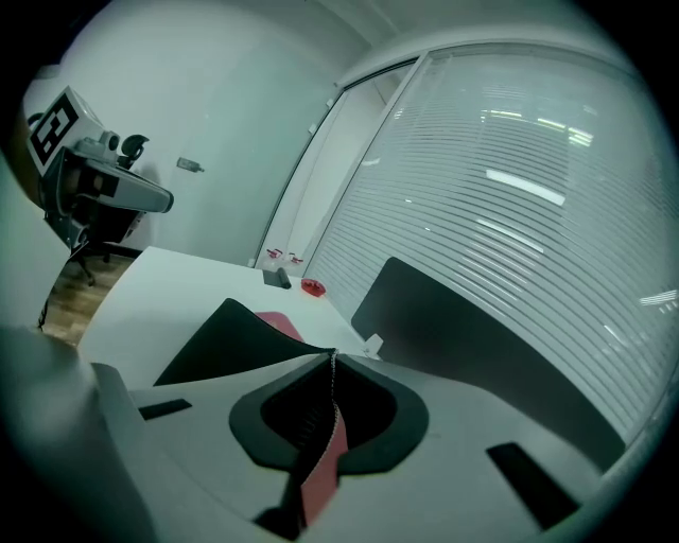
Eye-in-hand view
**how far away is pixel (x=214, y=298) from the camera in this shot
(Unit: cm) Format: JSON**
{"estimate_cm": 31.7}

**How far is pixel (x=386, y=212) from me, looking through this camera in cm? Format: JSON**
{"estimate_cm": 50.8}

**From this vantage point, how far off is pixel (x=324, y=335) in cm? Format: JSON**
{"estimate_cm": 39.8}

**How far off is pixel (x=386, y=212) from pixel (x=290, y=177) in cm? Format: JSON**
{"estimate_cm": 125.1}

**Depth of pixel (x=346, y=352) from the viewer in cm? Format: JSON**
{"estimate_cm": 37.2}

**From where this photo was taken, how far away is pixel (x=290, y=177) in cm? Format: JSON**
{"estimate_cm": 134.1}

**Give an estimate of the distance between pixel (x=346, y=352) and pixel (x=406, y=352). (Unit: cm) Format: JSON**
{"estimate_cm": 14.6}

